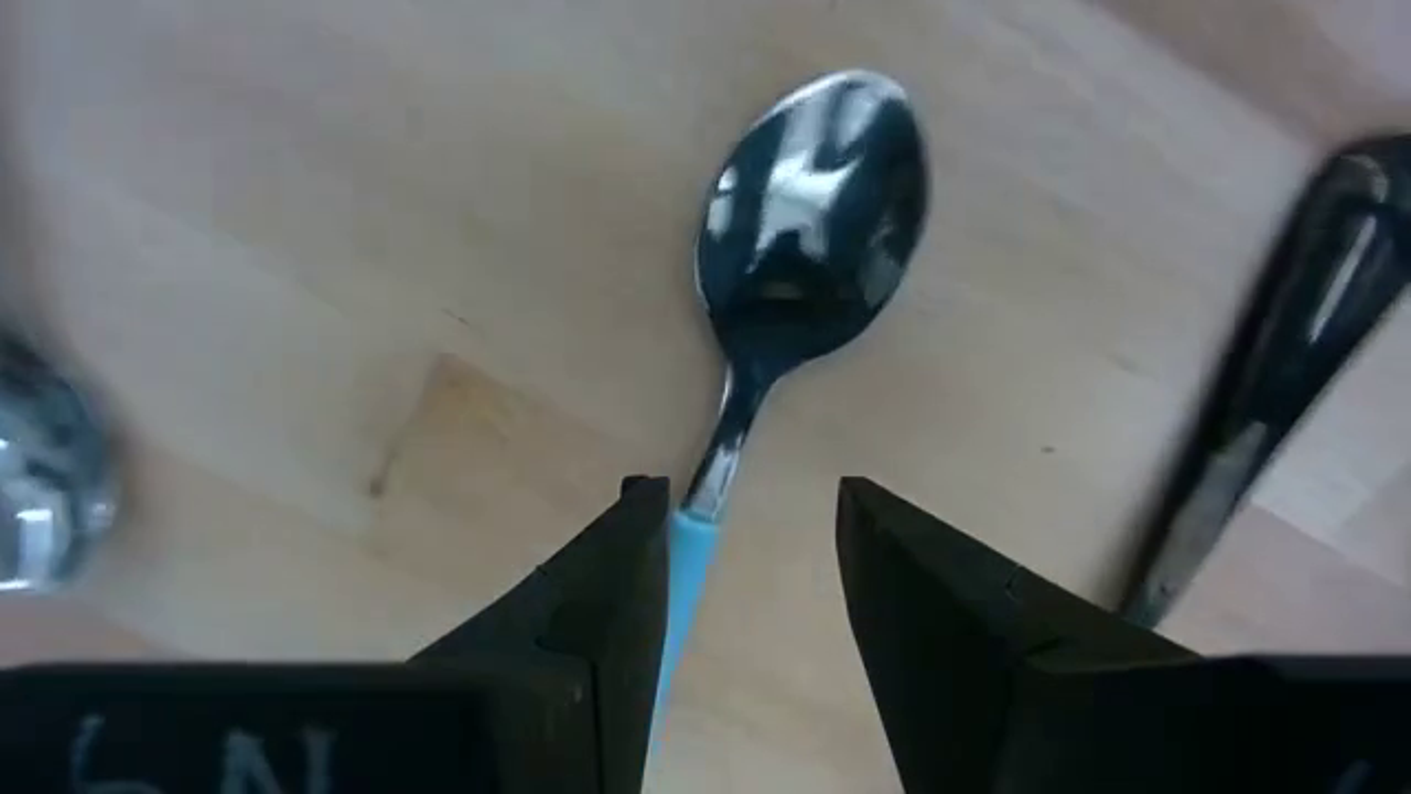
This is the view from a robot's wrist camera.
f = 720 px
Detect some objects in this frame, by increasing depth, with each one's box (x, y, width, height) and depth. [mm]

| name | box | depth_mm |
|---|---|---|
| metal spoon | [657, 71, 271, 641] | 98 |
| black handled utensil | [1122, 135, 289, 491] | 99 |

